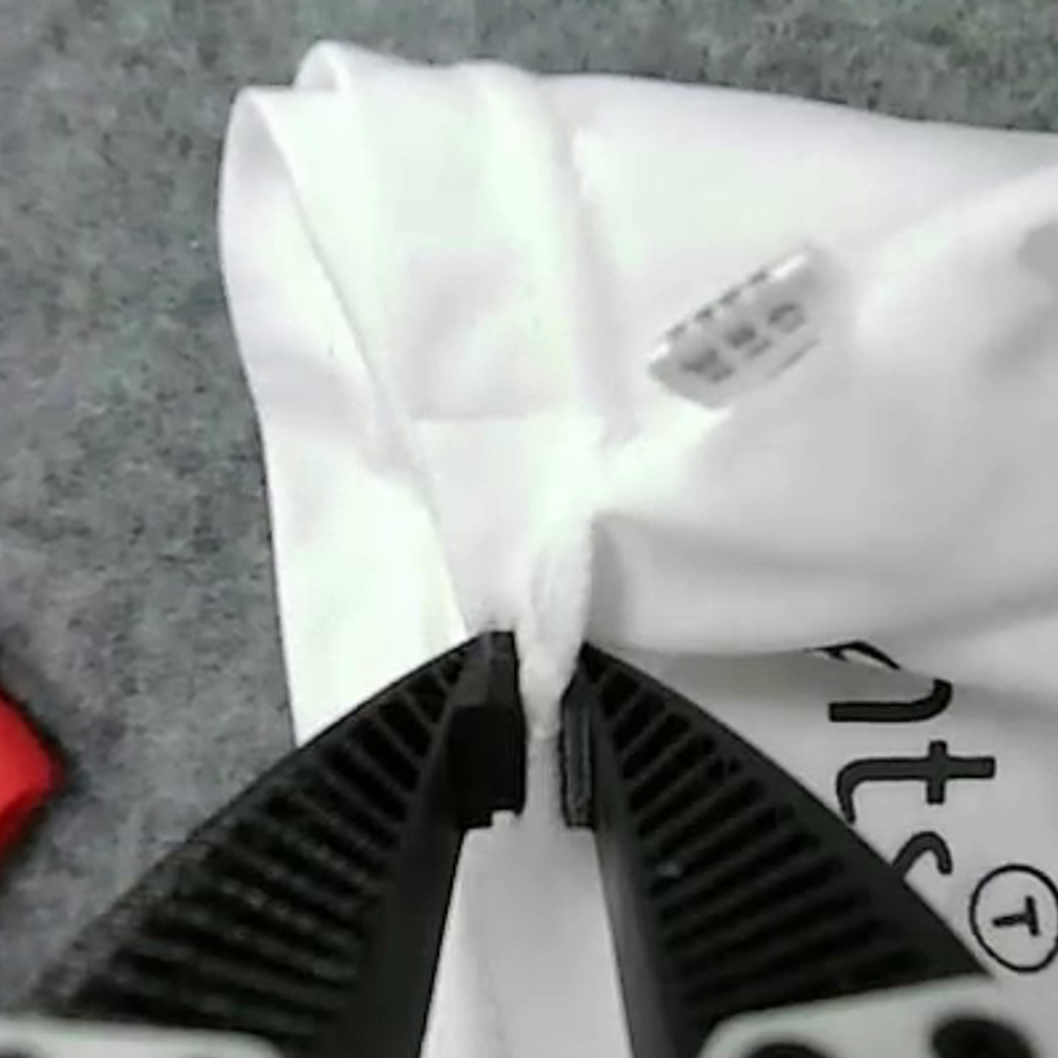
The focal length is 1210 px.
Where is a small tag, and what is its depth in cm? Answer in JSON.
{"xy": [763, 326], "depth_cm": 12.8}
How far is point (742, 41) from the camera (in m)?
0.14
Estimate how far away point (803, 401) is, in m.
0.13
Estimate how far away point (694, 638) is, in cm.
13.5
